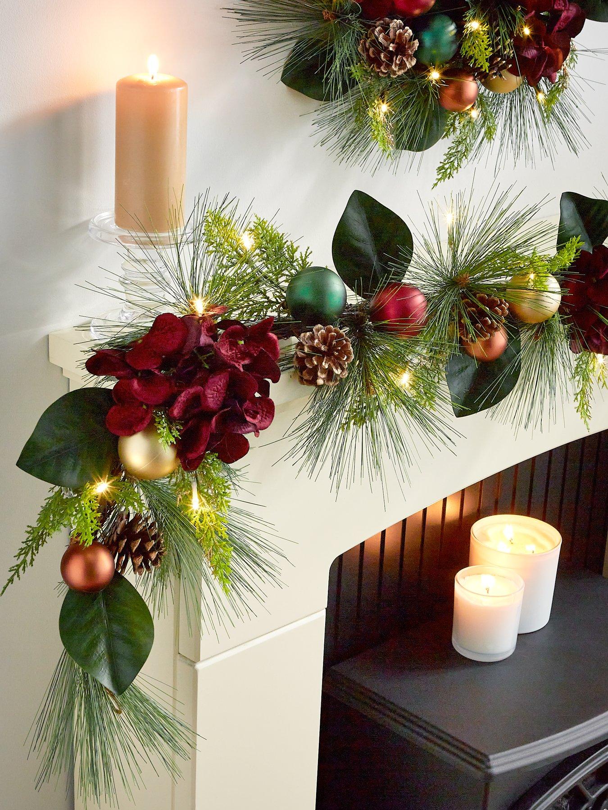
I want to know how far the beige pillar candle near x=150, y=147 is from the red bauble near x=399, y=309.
Somewhere around 30.1 centimeters.
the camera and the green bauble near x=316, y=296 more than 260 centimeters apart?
nope
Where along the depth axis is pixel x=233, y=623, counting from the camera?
Roughly 153.8 centimeters.
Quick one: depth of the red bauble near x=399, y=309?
Its depth is about 138.0 centimeters.
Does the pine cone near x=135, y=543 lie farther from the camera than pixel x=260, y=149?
nope
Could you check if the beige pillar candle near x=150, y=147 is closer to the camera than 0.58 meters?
nope
